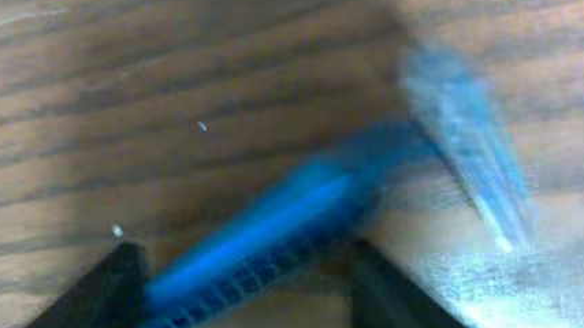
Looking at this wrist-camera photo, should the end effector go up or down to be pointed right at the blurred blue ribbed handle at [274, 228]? up
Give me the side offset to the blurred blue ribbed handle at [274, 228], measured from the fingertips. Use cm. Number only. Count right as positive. 0.8
